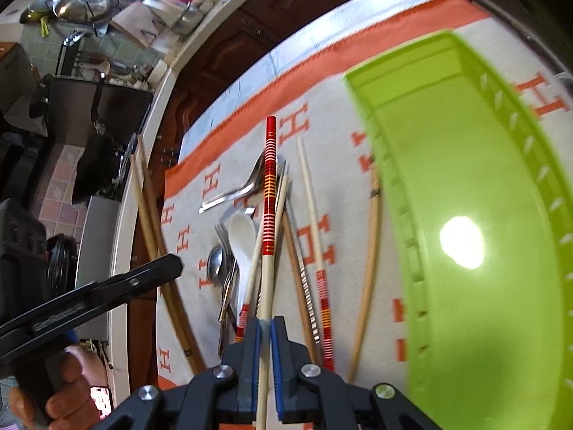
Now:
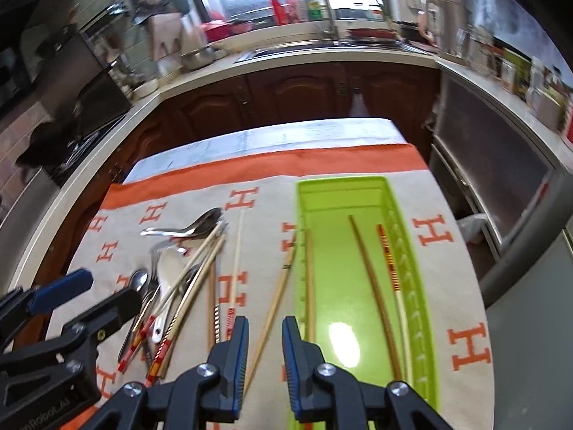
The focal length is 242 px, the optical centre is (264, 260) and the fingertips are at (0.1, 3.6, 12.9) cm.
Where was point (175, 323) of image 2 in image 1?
[261, 304]
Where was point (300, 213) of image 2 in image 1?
[367, 114]
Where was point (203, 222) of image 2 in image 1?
[261, 169]
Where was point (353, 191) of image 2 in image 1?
[421, 62]
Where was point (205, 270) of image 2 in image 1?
[279, 226]
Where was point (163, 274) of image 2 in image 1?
[238, 246]
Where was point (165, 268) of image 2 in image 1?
[238, 239]
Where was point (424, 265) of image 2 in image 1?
[558, 149]
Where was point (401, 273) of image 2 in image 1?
[531, 169]
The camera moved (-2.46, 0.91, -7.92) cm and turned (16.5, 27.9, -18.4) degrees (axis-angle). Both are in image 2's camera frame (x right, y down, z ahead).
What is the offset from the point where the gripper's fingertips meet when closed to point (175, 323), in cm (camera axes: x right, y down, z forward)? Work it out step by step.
Match in image 1: (261, 304)
Lens distortion: too large to triangulate
Depth ≈ 25.8 cm
Right of the camera ≈ -10.2 cm
Down from the camera ≈ 7.2 cm
Offset = (right, down, depth) − fingertips = (-10.2, 7.2, 25.8) − (0.1, 3.6, 12.9) = (-10.3, 3.6, 12.9) cm
Between the fingers? no
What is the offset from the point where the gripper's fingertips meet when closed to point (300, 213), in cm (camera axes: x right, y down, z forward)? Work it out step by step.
Match in image 1: (367, 114)
Lens distortion: too large to triangulate
Depth ≈ 26.3 cm
Right of the camera = (x − centre x) × depth / focal length = (300 − 264) × 26.3 / 242 = 3.9 cm
Down from the camera = (y − centre y) × depth / focal length = (213 − 260) × 26.3 / 242 = -5.1 cm
Offset = (right, down, depth) − fingertips = (3.9, -5.1, 26.3) − (0.1, 3.6, 12.9) = (3.8, -8.7, 13.4) cm
Between the fingers? no
